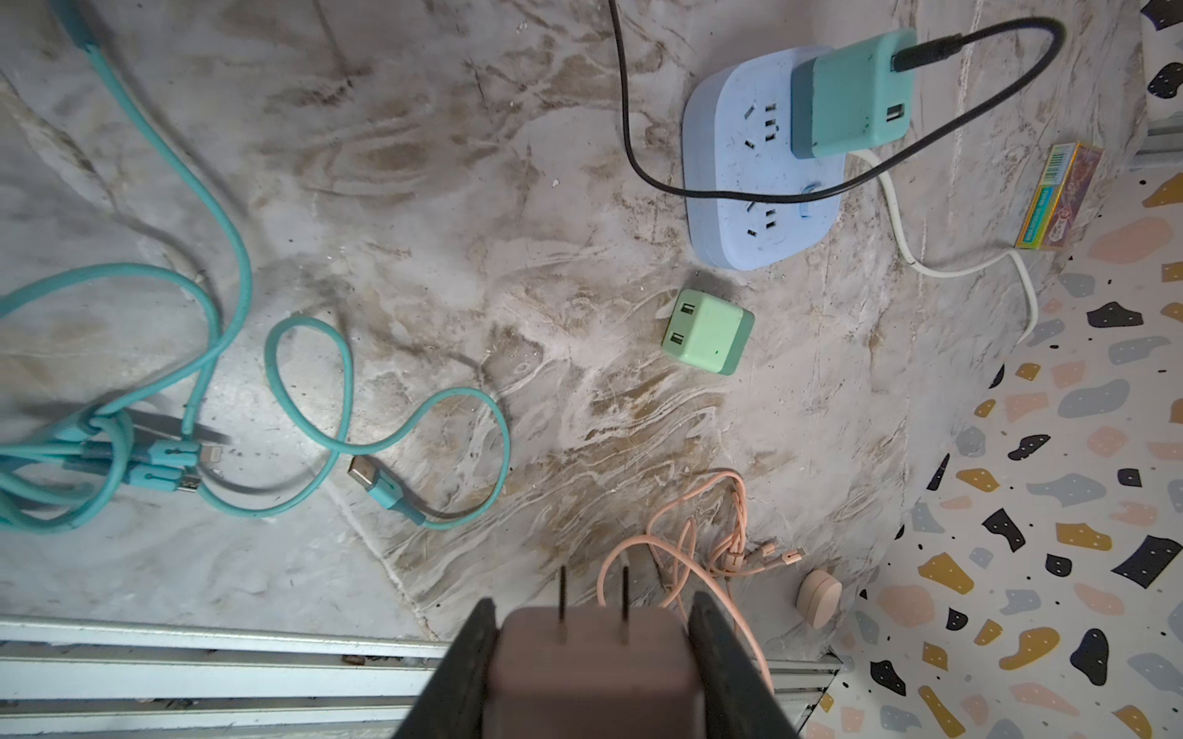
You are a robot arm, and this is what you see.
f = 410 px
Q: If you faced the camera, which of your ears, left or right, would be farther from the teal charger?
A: right
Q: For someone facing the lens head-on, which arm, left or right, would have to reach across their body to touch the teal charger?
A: right
